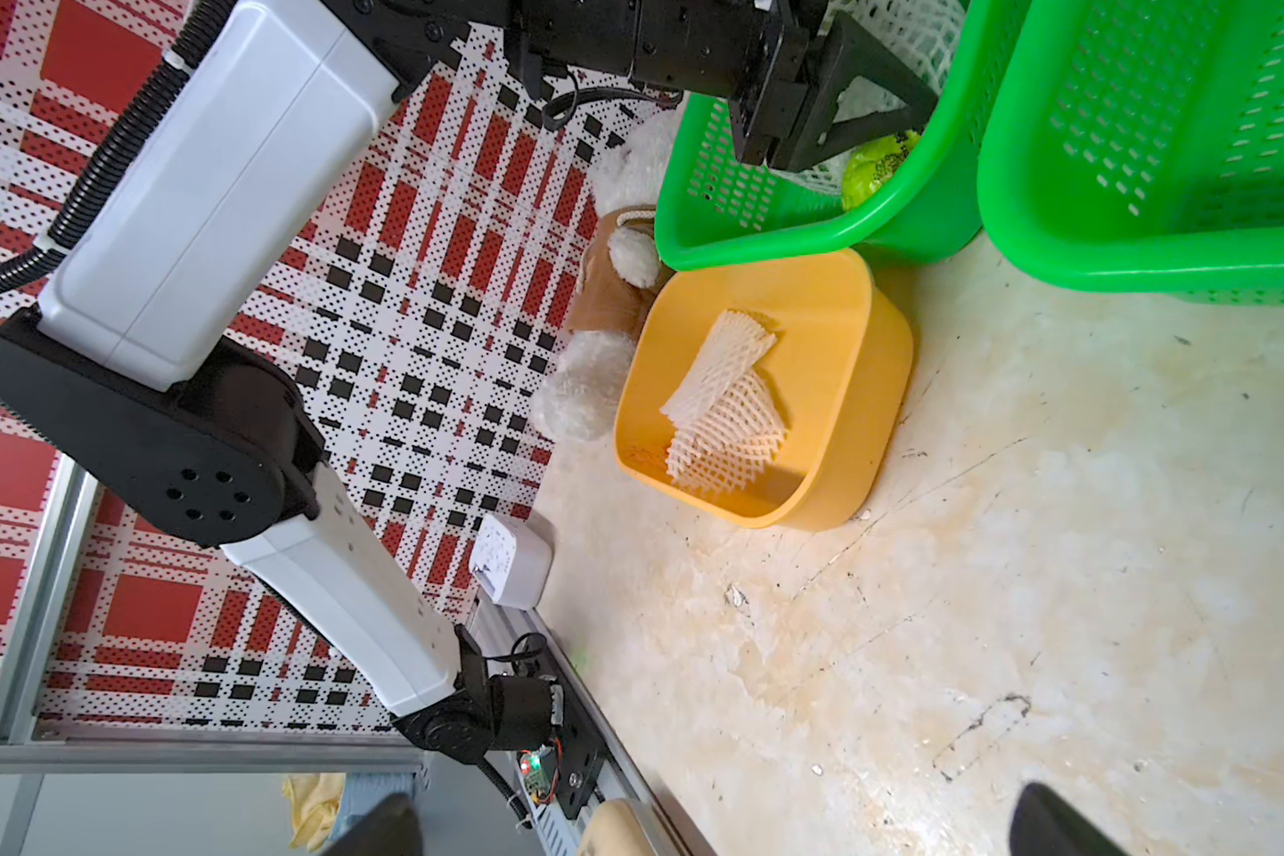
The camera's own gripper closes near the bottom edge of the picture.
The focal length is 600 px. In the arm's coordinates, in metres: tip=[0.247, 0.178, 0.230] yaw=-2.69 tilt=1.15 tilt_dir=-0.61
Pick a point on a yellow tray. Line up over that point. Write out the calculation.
Yellow tray: at (818, 476)
Going straight down, the gripper lands at: (1138, 823)
Gap right in the image ≈ -0.090 m
Gap up in the image ≈ 0.153 m
Image right, in the arm's axes = (cos(yaw), sin(yaw)) = (cos(-2.69), sin(-2.69)) = (-0.900, -0.436)
Image up, in the arm's axes = (-sin(yaw), cos(yaw)) = (0.436, -0.900)
Move = gap right · image right + gap up · image up = -0.090 · (-0.900, -0.436) + 0.153 · (0.436, -0.900) = (0.148, -0.098) m
New position = tip + move = (0.247, 0.178) + (0.148, -0.098) = (0.395, 0.080) m
Length of the move = √(0.148² + (-0.098)²) = 0.178 m
Lined up to begin with (within 0.02 m)? 0.178 ≥ 0.02, so no
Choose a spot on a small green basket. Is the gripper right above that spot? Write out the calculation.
Small green basket: at (1263, 135)
Going straight down, the gripper lands at: (1138, 823)
Gap right in the image ≈ 0.116 m
Gap up in the image ≈ 0.244 m
Image right, in the arm's axes = (cos(yaw), sin(yaw)) = (cos(-2.69), sin(-2.69)) = (-0.900, -0.436)
Image up, in the arm's axes = (-sin(yaw), cos(yaw)) = (0.436, -0.900)
Move = gap right · image right + gap up · image up = 0.116 · (-0.900, -0.436) + 0.244 · (0.436, -0.900) = (0.002, -0.270) m
New position = tip + move = (0.247, 0.178) + (0.002, -0.270) = (0.249, -0.092) m
Length of the move = √(0.002² + (-0.270)²) = 0.270 m
Lined up (within 0.02 m)? 0.270 ≥ 0.02, so no
